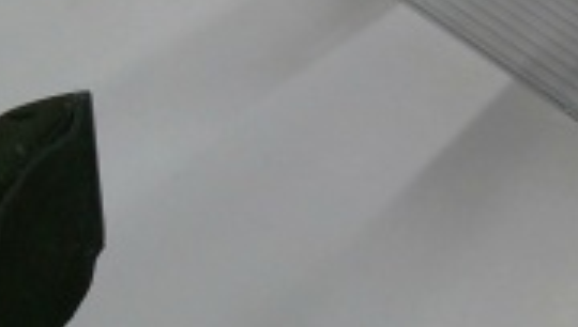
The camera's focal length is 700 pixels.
the spot at pixel (107, 33) distance to camera (cm) ... 32.1
estimated 3D distance, the spot at pixel (107, 33) to the spot at pixel (255, 302) (cm) ... 14.5
the spot at pixel (255, 302) range from camera (cm) ... 25.8
viewer distance to the spot at pixel (399, 68) (cm) ... 33.4
depth of the spot at pixel (107, 267) (cm) ... 25.8
lens-to-spot at pixel (393, 200) distance (cm) ... 29.1
